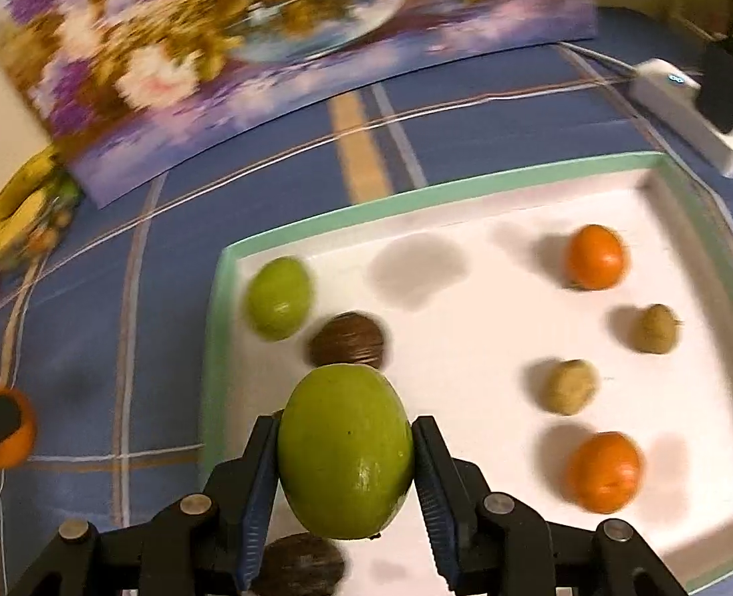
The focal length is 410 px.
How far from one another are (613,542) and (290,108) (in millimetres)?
399

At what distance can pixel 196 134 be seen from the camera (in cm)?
36.4

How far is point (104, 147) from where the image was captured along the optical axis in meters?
0.350

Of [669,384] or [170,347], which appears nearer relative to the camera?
[669,384]

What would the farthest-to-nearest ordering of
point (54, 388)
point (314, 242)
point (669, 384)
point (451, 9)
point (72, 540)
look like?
point (451, 9)
point (54, 388)
point (314, 242)
point (669, 384)
point (72, 540)

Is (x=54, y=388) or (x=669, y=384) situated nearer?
(x=669, y=384)

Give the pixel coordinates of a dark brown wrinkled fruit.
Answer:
[301, 568]

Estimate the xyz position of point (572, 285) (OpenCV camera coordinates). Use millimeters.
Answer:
(113, -8, 205)

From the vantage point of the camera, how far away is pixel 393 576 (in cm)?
15.9

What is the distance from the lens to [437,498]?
84 mm

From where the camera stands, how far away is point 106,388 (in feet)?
0.861

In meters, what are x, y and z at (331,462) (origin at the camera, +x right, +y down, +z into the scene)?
(-0.008, 0.040, 0.094)

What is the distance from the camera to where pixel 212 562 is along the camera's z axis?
0.061 m

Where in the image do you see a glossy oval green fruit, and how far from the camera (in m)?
[345,452], 0.094 m

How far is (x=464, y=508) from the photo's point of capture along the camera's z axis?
3.01 inches

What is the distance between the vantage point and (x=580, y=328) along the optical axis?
0.634 ft

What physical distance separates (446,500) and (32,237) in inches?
21.07

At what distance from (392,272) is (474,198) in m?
0.066

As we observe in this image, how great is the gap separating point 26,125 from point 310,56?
0.385 m
